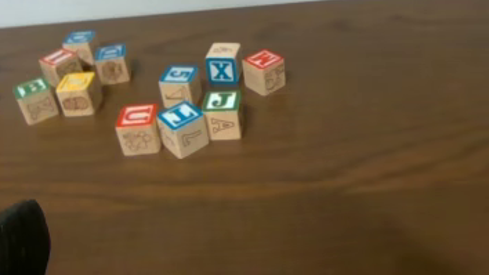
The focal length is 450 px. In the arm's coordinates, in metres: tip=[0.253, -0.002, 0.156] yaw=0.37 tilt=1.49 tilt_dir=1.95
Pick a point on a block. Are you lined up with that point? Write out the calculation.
Block: pixel (181, 119)
Going straight down, the gripper lands: below the image
Gap right in the image ≈ -0.080 m
Gap up in the image ≈ 0.227 m
Image right, in the arm's axes = (cos(yaw), sin(yaw)) = (cos(0.37), sin(0.37)) = (0.932, 0.362)
Image up, in the arm's axes = (-sin(yaw), cos(yaw)) = (-0.362, 0.932)
Move = gap right × image right + gap up × image up = -0.080 × (0.932, 0.362) + 0.227 × (-0.362, 0.932) = (-0.157, 0.183) m
Goal = tip + move = (0.253, -0.002) + (-0.157, 0.183) = (0.096, 0.181) m
Length of the move = √((-0.157)² + 0.183²) = 0.241 m
Lined up (within 0.02 m)? 0.241 ≥ 0.02, so no
